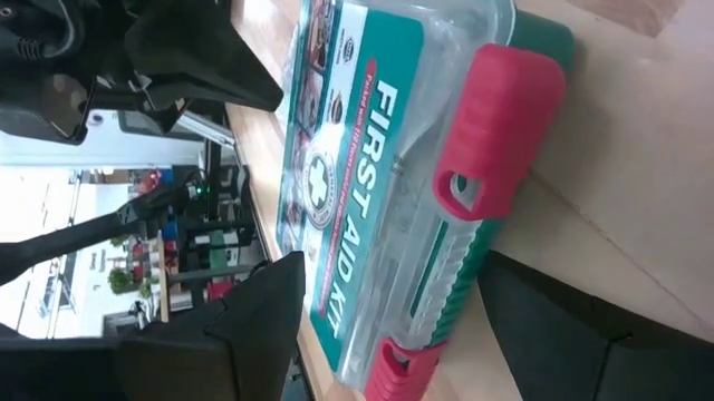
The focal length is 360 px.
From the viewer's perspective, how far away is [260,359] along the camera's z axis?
72 millimetres

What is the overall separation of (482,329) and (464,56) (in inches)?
4.05

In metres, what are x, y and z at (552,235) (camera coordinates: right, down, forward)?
(0.061, 0.010, 0.112)

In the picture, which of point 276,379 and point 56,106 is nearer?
point 276,379

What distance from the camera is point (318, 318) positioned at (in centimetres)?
15.6

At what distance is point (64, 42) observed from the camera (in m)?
0.176

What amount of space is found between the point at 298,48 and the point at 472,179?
0.108 m

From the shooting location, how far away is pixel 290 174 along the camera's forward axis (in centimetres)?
17.4

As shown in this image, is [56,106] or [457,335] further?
[56,106]

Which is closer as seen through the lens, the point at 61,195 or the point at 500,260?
the point at 500,260

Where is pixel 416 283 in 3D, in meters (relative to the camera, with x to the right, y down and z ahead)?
(0.017, 0.024, 0.108)

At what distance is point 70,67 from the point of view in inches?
7.36

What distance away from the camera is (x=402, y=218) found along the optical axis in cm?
10.3

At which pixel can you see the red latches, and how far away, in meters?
(490, 123), 0.081 meters

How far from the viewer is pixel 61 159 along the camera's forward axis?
3.363 m

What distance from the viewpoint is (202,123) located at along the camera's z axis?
58.0 cm

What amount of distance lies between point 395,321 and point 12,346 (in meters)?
0.096

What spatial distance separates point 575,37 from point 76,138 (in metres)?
0.238
